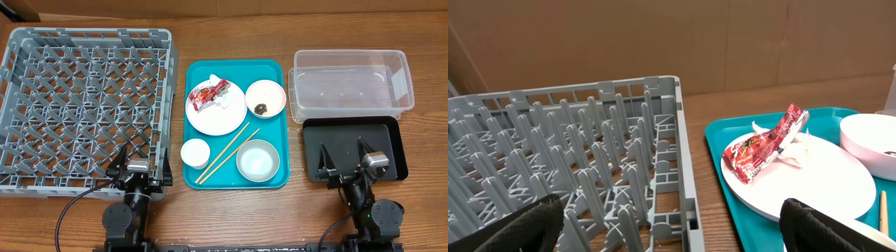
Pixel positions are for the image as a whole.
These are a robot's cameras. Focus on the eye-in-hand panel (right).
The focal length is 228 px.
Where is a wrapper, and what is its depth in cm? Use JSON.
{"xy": [766, 143], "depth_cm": 32.3}
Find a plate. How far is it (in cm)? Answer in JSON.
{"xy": [812, 183], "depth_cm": 30.4}
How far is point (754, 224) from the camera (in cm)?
26.5
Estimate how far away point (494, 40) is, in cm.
53.0
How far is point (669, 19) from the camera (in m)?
0.523
